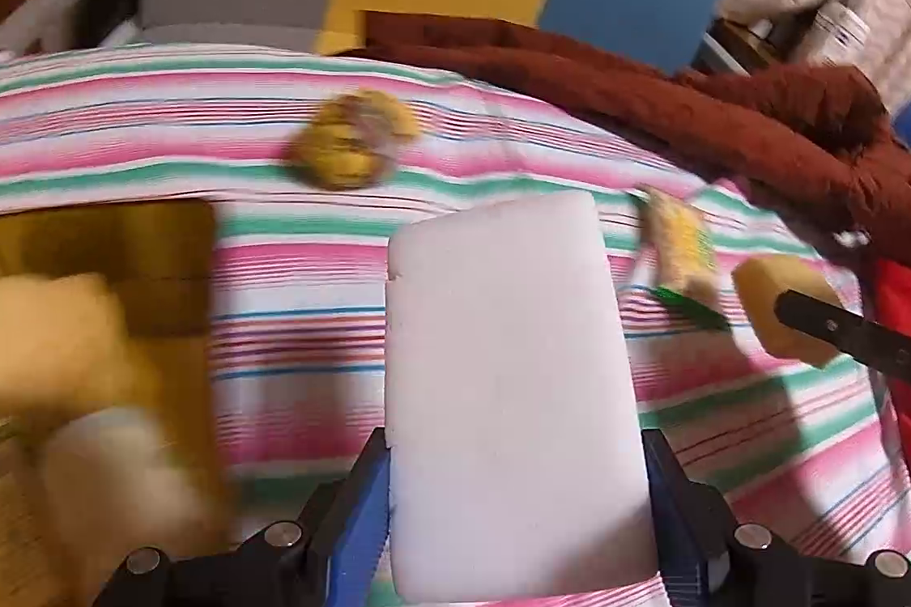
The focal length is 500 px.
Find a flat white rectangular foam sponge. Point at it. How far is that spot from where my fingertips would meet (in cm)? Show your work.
Where the fingertips would meet: at (515, 434), depth ≈ 13.1 cm
Flat white rectangular foam sponge: at (508, 388), depth ≈ 10.6 cm
Forward = object depth − fingertip depth = 10.6 − 13.1 = -2.5 cm
Right of the fingertips ≈ -0.2 cm
Down from the fingertips ≈ -1.7 cm
Straight-line distance = √(forward² + right² + down²) = √((-2.5)² + (-0.2)² + (-1.7)²) = 3.0 cm
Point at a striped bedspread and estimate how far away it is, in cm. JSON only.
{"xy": [269, 129], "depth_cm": 27.2}
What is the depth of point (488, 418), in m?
0.10
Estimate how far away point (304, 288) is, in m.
0.22
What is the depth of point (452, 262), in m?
0.12
